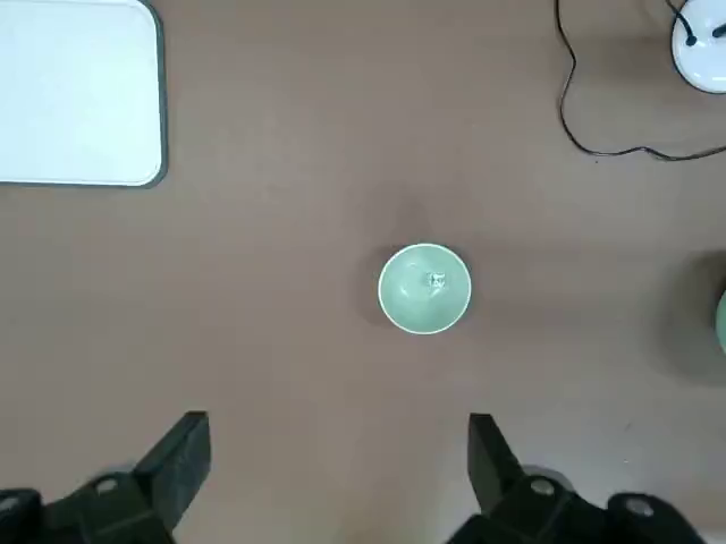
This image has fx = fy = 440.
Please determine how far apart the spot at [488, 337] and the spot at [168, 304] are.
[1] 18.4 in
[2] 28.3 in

1

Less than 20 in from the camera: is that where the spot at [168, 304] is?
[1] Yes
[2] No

2

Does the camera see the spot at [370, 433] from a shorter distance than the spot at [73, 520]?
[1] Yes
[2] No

2

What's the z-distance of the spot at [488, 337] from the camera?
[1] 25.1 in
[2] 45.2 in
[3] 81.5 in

1

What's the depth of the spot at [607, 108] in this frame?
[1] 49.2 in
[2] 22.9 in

2

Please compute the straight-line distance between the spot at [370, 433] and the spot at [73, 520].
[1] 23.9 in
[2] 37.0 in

1

